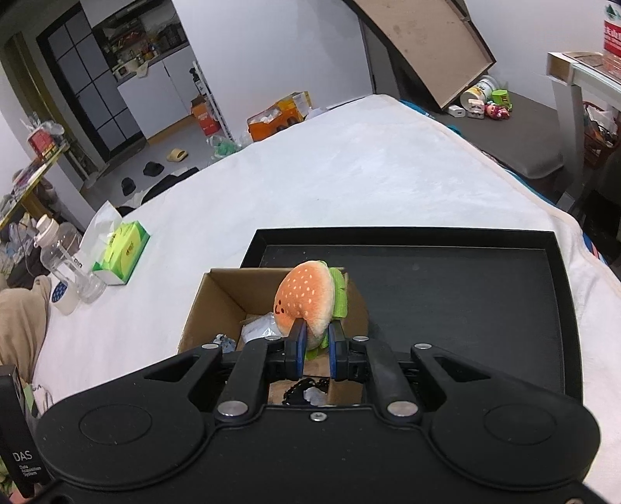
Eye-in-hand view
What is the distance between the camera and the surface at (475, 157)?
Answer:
Approx. 0.440 m.
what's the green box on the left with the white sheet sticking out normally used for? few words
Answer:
dispensing tissues
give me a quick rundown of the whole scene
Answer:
A black two-finger gripper is at a burger plush over an open cardboard box, with an empty black tray beside it on a white-covered surface. A tissue box and a clear bottle sit off to the left. Behind are slippers on the floor, an orange box and a kitchen area.
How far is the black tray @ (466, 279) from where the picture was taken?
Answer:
Approx. 0.314 m.
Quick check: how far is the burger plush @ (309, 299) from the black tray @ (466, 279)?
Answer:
Approx. 0.251 m.
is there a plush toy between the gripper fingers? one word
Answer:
Yes
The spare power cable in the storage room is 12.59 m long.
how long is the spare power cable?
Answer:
The spare power cable is 12.59 m long.
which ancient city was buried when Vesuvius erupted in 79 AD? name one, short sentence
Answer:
Pompeii was buried by the eruption of Vesuvius in 79 AD.
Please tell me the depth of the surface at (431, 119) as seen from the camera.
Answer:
Approx. 0.542 m.
